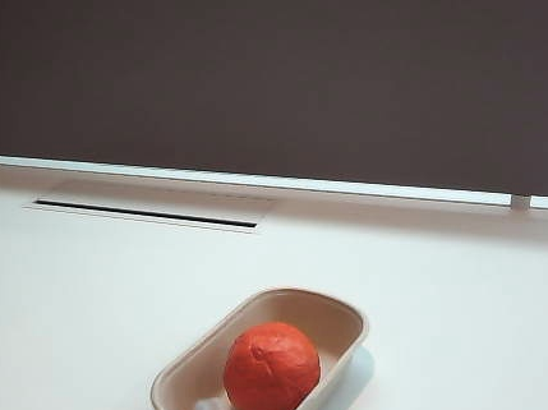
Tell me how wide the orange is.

64 mm.

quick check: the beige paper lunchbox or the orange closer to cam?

The orange.

